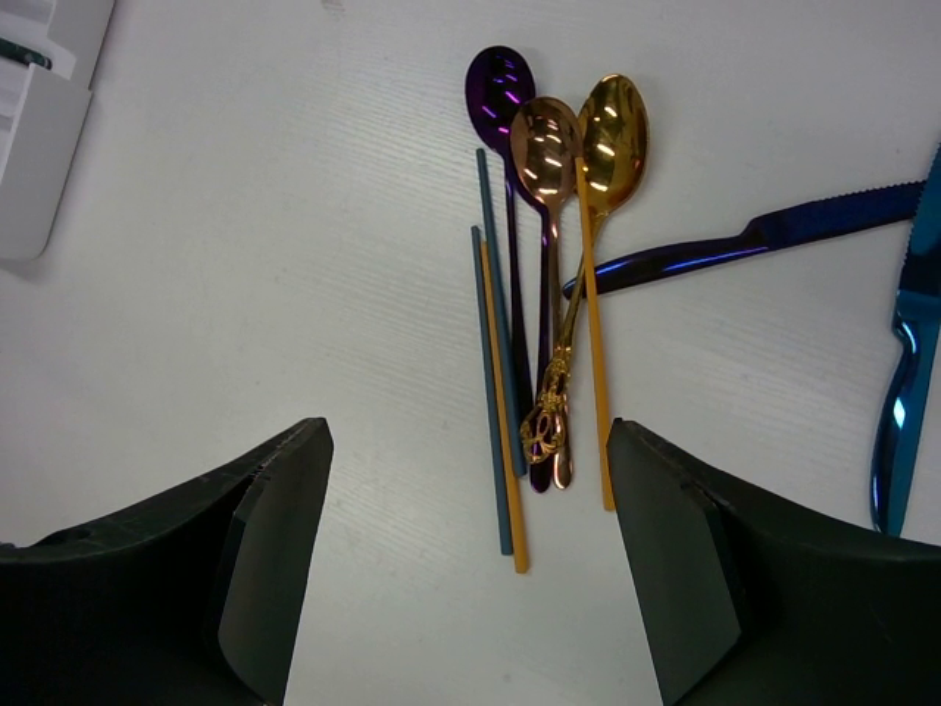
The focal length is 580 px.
> Determine how far the end effector tips are from the purple spoon at [497, 84]. Use centimetres. Return JSON.
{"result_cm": 22.6}
> What is the lateral distance, with direction, from the gripper tips to the blue serrated metal knife at [916, 319] (centimetres)? Return JSON. Positive means right.
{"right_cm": 21.2}
> The slim orange stick at [521, 552]: left or right of the hand? Return JSON.
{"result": "right"}
> find the forward offset of the slim orange stick at [521, 552] from the fingertips along the gripper's axis
Use centimetres. Return JSON.
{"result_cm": 4.3}
> Would the blue serrated metal knife at [916, 319] remain out ahead of the end effector after it moves 17 centimetres forward? Return JSON.
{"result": false}
